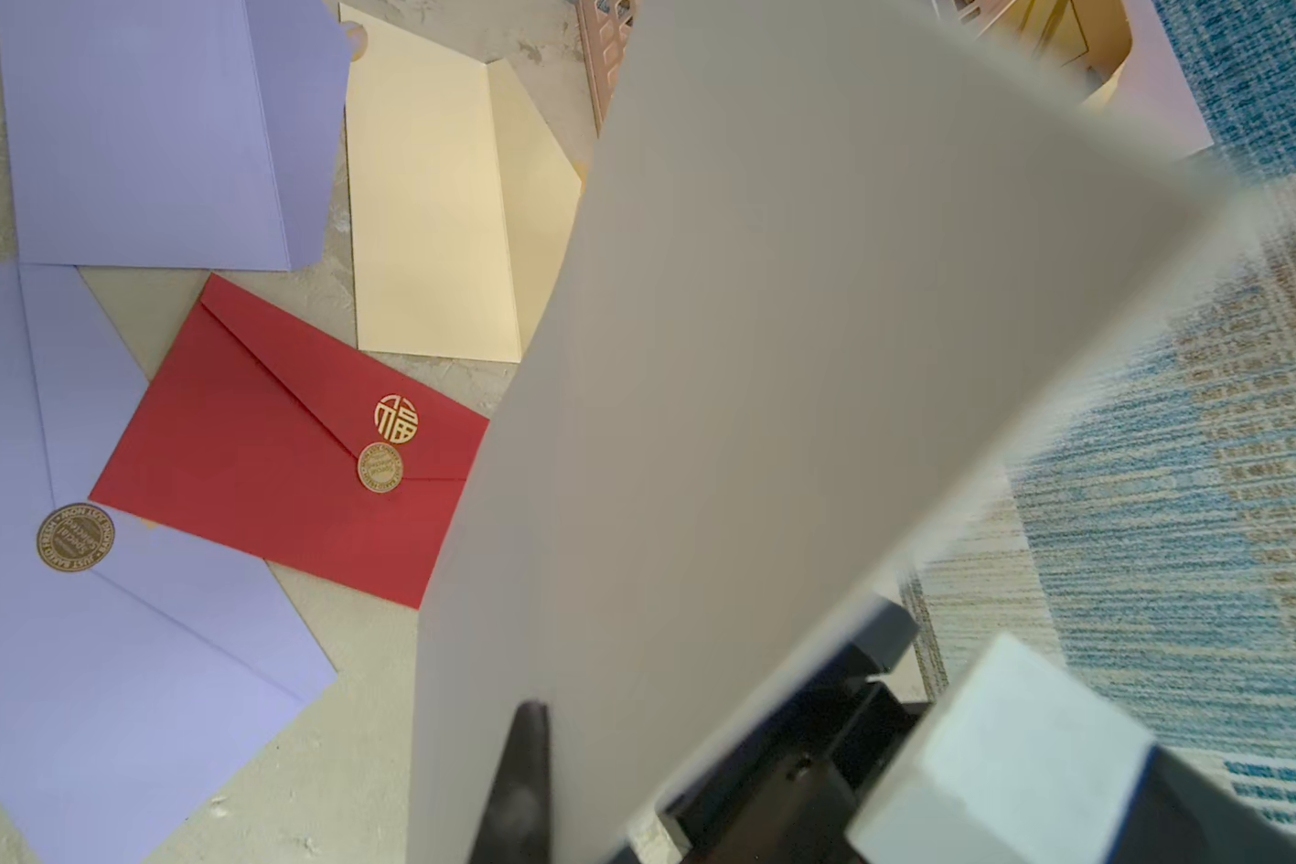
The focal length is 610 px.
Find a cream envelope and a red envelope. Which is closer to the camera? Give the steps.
Cream envelope: at (461, 174), depth: about 41.2 cm
Red envelope: at (266, 406), depth: about 29.8 cm
Comparison: 29.8 < 41.2
Closer: red envelope
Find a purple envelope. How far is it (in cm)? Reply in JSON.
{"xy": [175, 44], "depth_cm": 31.7}
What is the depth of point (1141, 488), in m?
0.525
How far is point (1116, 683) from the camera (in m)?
0.543
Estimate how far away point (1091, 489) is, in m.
0.551
